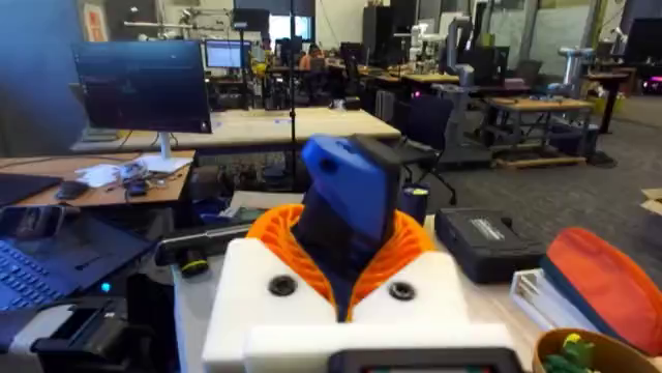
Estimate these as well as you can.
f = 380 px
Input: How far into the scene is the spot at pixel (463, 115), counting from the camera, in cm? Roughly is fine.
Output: Close to 441 cm.
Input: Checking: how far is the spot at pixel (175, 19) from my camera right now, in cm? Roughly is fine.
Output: 505 cm from the camera.
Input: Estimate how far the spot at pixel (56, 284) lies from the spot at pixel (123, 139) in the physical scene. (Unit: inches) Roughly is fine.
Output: Close to 61 in.
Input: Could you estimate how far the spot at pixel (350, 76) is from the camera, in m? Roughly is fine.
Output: It's 5.02 m away.
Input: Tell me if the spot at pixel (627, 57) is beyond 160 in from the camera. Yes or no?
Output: yes
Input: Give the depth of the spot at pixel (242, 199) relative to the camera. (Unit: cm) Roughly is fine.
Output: I'd estimate 135 cm.
